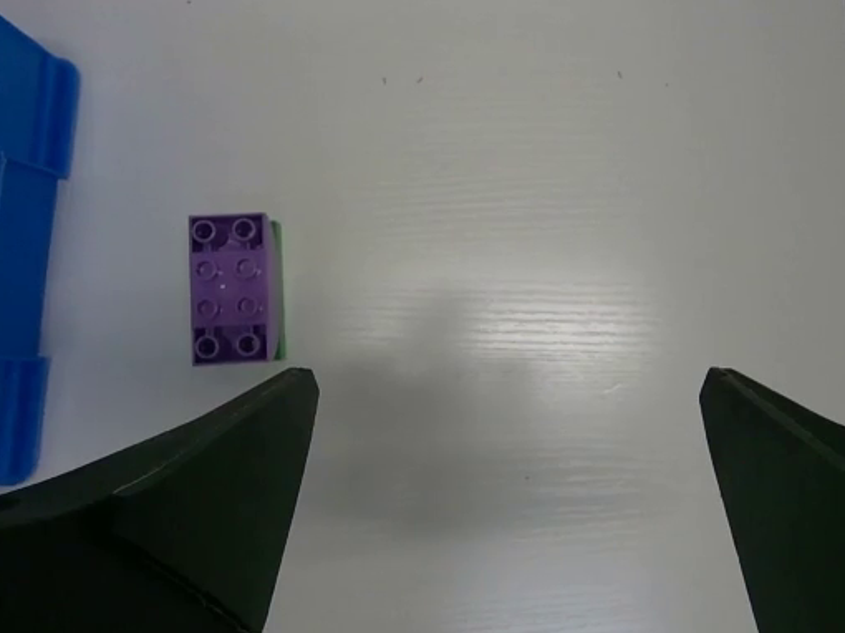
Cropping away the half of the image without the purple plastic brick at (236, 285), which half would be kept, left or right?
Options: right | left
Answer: left
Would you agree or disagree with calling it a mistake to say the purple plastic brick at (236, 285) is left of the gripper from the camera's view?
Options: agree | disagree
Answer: disagree
